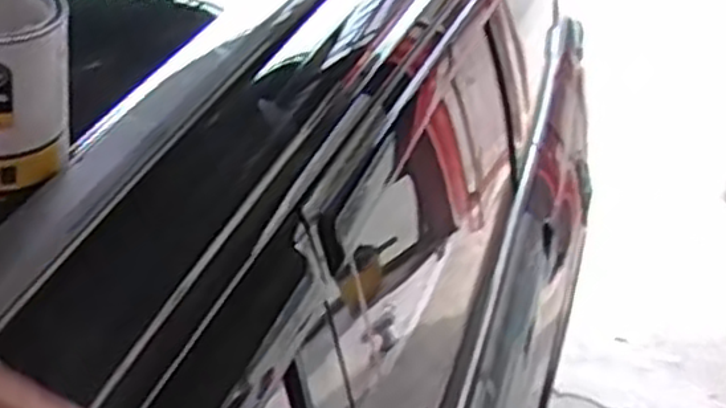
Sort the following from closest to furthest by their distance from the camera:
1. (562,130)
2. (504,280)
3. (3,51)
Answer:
1. (3,51)
2. (504,280)
3. (562,130)

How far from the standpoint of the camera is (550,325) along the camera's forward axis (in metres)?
1.61

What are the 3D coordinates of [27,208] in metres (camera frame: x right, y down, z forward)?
(-0.225, 0.003, 0.594)

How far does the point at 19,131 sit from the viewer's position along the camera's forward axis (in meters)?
0.57

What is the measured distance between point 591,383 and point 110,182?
2.48 m

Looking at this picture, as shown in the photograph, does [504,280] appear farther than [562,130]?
No

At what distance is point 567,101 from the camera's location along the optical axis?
215.3 cm

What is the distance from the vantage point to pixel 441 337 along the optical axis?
1.50 meters

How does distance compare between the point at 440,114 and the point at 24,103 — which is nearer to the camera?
the point at 24,103

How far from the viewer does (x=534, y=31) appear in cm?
194.1

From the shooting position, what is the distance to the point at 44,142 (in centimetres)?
59.8

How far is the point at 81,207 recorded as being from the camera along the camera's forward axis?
597 mm

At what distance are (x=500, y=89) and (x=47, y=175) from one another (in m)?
0.98

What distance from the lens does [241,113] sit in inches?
29.97

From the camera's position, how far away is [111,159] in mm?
626

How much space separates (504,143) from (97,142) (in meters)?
0.94

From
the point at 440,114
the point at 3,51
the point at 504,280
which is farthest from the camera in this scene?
the point at 440,114

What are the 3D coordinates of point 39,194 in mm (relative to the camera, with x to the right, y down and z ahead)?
(-221, -7, 604)

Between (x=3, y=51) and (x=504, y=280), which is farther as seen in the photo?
(x=504, y=280)

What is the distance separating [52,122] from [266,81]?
206mm

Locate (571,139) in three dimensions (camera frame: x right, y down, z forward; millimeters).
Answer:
(488, -151, 2142)

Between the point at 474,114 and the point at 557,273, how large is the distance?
342mm

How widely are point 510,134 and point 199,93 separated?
0.89 metres
